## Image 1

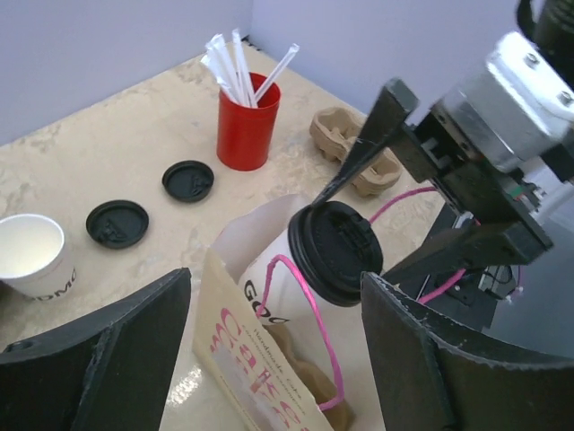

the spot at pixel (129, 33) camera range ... 69.9 centimetres
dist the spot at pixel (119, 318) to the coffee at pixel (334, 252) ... 19.2 centimetres
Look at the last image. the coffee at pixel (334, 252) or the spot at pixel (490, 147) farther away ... the coffee at pixel (334, 252)
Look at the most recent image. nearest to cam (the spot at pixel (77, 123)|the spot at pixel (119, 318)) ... the spot at pixel (119, 318)
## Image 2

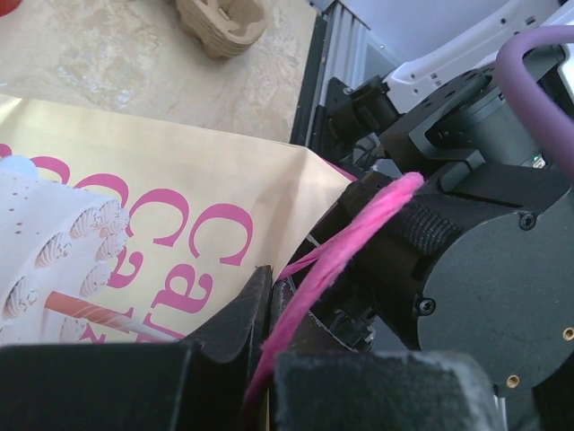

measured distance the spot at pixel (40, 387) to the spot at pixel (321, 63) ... 67.8 centimetres
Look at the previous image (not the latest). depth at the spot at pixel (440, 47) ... 73.8 centimetres
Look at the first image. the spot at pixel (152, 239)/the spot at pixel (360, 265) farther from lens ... the spot at pixel (152, 239)
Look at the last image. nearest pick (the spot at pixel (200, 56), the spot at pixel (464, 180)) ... the spot at pixel (464, 180)
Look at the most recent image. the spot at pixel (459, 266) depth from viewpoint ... 9.6 centimetres
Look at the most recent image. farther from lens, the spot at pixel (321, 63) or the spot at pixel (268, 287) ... the spot at pixel (321, 63)
